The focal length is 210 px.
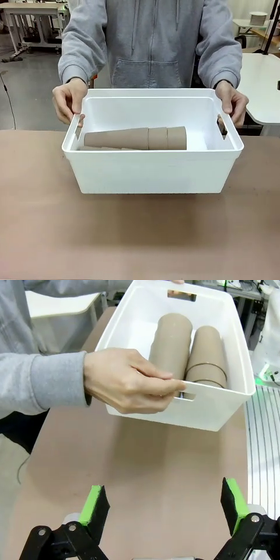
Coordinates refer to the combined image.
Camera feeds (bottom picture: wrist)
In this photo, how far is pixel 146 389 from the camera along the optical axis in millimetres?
270

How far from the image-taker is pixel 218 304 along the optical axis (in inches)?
18.64

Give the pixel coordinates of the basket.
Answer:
[213, 405]

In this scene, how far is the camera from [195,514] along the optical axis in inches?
17.73

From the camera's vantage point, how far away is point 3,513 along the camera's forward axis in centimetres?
127.1

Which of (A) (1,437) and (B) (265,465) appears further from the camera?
(A) (1,437)

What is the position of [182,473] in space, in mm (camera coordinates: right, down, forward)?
(107, 133, 509)

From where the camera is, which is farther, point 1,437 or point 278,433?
point 1,437

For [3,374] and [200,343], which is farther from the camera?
[200,343]

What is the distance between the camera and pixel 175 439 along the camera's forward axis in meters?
0.562

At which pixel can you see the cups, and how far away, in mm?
[170,338], 407 mm

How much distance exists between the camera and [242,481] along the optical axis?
48.3 cm

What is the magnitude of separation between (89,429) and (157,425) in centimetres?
19.3

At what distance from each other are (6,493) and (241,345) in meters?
1.754

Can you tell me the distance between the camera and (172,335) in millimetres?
411

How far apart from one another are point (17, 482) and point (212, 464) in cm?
149.6

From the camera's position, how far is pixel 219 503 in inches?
18.10

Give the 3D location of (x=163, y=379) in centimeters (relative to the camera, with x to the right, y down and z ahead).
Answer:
(3.1, -5.4, 28.2)

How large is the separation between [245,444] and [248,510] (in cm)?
50.7
